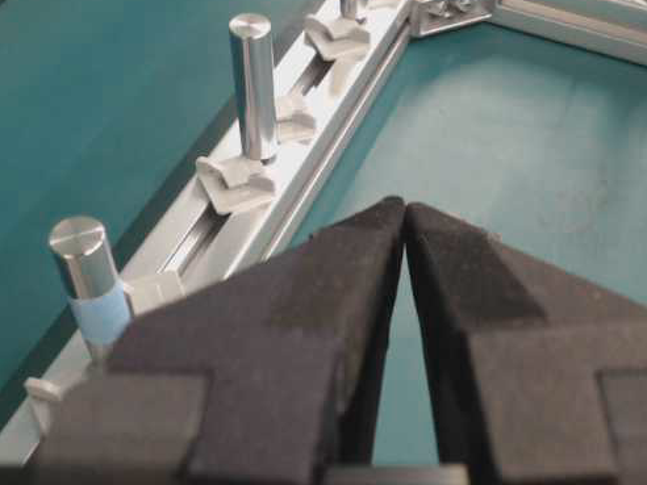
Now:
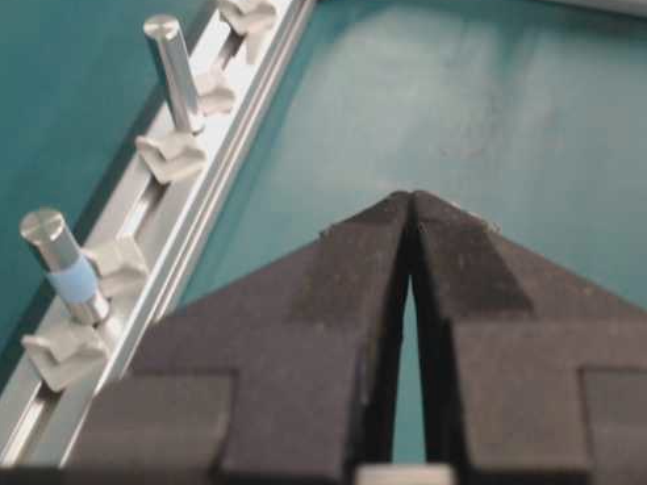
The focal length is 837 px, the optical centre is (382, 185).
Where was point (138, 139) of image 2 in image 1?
[200, 160]
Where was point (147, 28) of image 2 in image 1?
[234, 24]
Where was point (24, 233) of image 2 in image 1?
[53, 242]
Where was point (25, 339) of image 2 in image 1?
[29, 382]
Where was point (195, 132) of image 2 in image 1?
[265, 160]
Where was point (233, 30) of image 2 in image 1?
[319, 55]
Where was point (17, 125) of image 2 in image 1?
[59, 132]
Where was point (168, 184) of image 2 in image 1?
[227, 216]
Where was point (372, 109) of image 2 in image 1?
[464, 165]
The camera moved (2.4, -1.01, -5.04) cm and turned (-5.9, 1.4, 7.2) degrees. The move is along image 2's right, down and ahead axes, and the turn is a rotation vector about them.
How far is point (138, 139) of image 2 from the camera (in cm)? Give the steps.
Match in image 1: (200, 160)
Lens distortion: small
Corrected for the turn = (200, 160) rotated by (5.9, -1.4, -7.2) degrees = (170, 98)
Parallax in y = 98 - 139 = -41 px
Pixels from centre = 98 - 185 = -87 px
Depth = (focal length * move down - pixels from centre * move ahead) / parallax = (837 * (-1.01) - (-87) * (-5.04)) / (-41) = (-845.37 - 438.48) / (-41) = -1283.85 / (-41) = 31.3 cm
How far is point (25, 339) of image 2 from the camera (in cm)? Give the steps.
Match in image 1: (29, 382)
Lens distortion: small
Corrected for the turn = (29, 382) rotated by (5.9, -1.4, -7.2) degrees = (34, 338)
Parallax in x = 34 - 25 = 9 px, too small to triangulate
Depth by eye: about 26.3 cm
